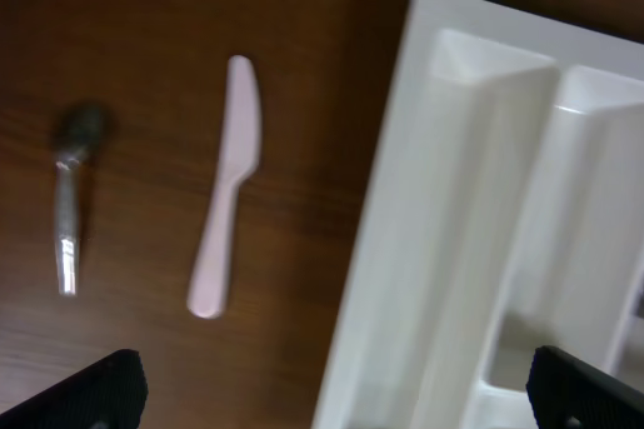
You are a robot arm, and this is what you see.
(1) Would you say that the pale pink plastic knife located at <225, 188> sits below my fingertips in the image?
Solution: no
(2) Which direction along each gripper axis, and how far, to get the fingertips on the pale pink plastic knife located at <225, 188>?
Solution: left: 7.7cm / down: 2.5cm / forward: 18.5cm
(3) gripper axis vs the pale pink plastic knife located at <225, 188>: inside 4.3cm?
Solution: no
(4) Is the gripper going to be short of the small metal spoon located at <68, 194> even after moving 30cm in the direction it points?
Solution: no
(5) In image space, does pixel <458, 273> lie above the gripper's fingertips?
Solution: yes
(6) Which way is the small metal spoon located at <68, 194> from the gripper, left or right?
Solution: left
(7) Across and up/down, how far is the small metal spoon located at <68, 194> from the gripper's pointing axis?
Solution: left: 18.0cm / down: 2.6cm
